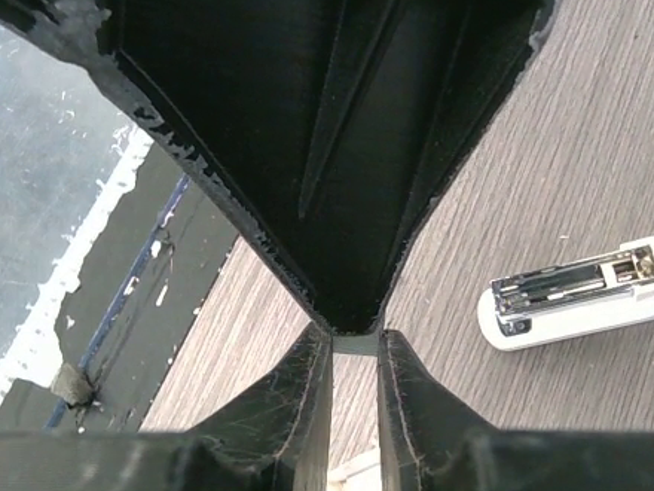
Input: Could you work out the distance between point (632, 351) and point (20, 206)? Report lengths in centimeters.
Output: 42.0 cm
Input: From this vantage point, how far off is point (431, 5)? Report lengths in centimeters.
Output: 9.3 cm
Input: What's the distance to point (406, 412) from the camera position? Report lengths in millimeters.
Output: 88 mm
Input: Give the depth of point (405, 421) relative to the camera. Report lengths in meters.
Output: 0.085 m
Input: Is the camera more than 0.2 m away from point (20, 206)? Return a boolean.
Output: true
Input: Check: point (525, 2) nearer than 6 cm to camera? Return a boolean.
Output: false
